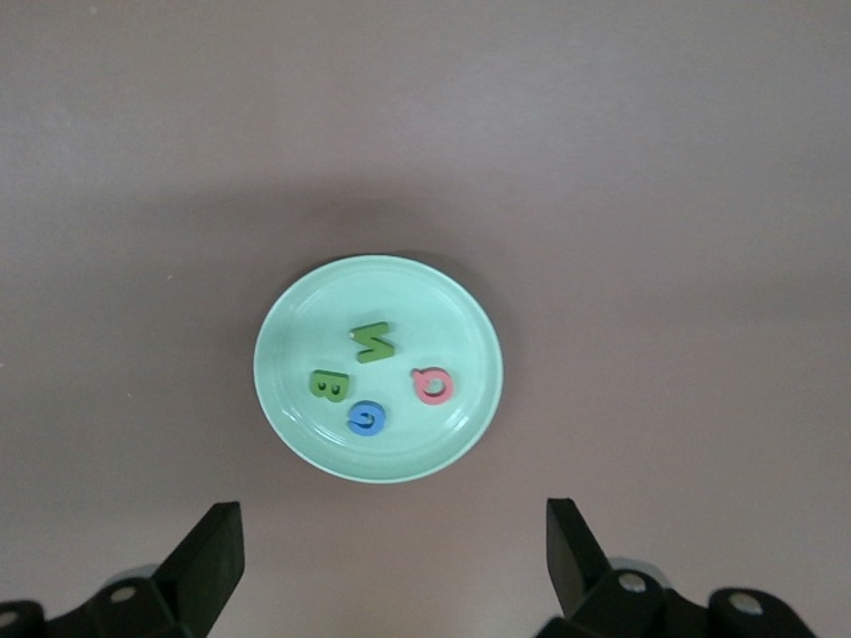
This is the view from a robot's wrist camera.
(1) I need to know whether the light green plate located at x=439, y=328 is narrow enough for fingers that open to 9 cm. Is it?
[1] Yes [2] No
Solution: [2]
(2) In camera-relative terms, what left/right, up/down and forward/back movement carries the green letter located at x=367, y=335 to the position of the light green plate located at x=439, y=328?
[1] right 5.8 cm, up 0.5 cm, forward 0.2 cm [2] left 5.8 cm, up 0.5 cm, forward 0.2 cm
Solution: [1]
